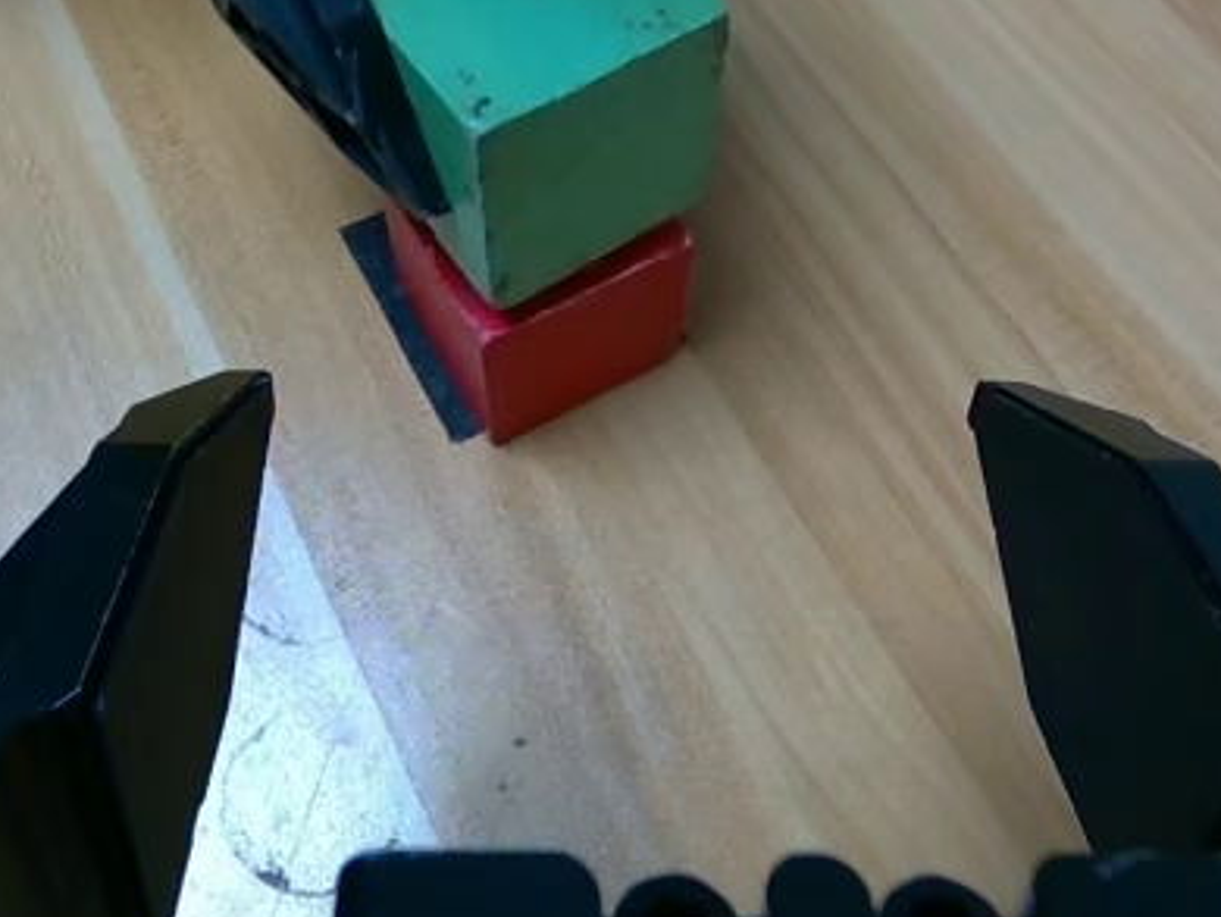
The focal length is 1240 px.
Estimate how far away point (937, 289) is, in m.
0.240
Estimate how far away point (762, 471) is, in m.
0.223
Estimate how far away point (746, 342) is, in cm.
23.6
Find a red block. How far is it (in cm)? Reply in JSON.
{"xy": [530, 361], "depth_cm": 20.7}
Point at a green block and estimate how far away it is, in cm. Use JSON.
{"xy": [558, 45], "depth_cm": 16.6}
